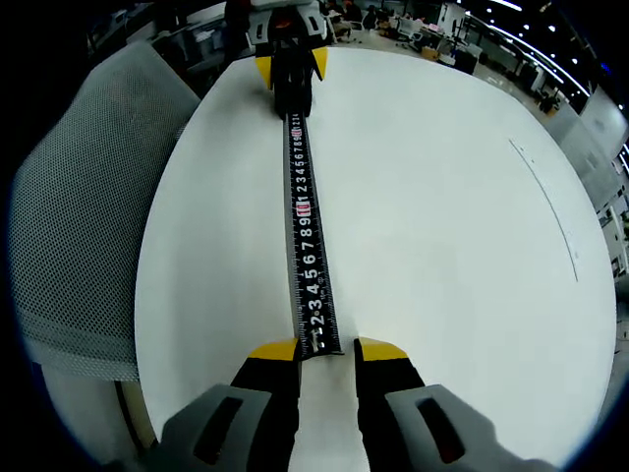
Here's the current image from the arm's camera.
The blade at (307, 226) appears at a camera distance of 15 cm.
The distance from the camera to the point at (452, 312) is 14 cm.
In this image, the depth of the point at (308, 143) is roughly 19 cm.
Out of the point at (177, 92) and the point at (203, 189), closest to the camera is the point at (203, 189).
Straight-line distance, the point at (221, 195) to the blade at (307, 226): 9 cm.
The distance between the lens and the point at (440, 148) is 21 cm.
Looking through the camera, the point at (221, 195) is about 18 cm away.
